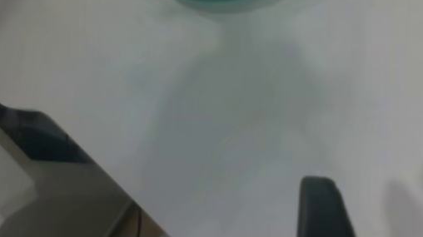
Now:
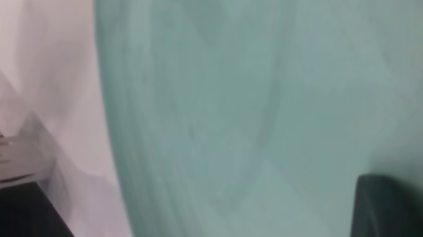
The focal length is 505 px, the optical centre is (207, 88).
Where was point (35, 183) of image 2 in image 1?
out of view
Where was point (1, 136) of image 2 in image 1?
out of view
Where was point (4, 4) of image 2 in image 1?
out of view
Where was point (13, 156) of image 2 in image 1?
out of view
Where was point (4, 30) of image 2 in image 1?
out of view
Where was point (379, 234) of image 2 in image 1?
on the gripper
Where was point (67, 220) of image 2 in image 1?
out of view
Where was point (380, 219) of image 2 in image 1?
on the gripper
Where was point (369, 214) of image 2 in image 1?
on the gripper
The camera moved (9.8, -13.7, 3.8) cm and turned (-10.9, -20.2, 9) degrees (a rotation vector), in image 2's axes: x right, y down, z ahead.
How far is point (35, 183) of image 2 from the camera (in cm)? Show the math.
Same point in image 1: out of view, so can't triangulate
Depth ≈ 111.0 cm
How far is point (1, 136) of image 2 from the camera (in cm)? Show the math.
Same point in image 1: out of view, so can't triangulate
Depth ≈ 125.3 cm
